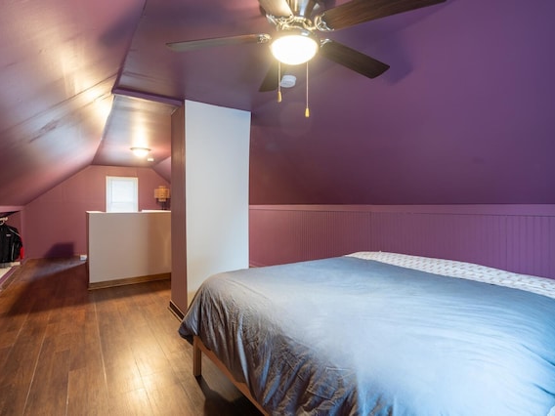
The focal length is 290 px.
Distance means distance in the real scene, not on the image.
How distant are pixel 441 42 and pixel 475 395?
174 centimetres

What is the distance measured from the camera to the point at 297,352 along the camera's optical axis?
3.74ft

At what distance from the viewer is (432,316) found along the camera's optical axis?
1.28 m

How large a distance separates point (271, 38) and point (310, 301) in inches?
51.5

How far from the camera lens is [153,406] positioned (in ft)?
5.52

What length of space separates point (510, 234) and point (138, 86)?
3.35 metres

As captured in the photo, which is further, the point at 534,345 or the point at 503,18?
the point at 503,18

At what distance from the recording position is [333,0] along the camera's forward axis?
1513 millimetres

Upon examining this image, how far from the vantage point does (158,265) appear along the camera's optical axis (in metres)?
4.49

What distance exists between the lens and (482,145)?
205 centimetres

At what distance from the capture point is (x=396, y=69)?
1.93 metres

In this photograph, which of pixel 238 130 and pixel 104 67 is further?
pixel 238 130

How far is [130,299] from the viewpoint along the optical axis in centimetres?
353

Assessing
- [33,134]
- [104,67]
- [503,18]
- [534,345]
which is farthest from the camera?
[33,134]

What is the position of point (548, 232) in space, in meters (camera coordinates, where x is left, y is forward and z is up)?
(-1.98, 2.18, -0.18)

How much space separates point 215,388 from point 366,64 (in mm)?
2203

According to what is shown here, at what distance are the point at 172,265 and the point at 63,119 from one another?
1808 mm

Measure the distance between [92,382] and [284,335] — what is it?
158 cm

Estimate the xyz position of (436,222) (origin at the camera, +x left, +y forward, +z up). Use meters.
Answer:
(-1.51, 2.80, -0.14)

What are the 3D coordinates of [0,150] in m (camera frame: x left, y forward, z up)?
(2.23, 2.19, 0.46)

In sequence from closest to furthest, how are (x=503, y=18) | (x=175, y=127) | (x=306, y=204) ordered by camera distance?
(x=503, y=18) → (x=175, y=127) → (x=306, y=204)

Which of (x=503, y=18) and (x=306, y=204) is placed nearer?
(x=503, y=18)

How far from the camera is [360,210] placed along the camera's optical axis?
349cm
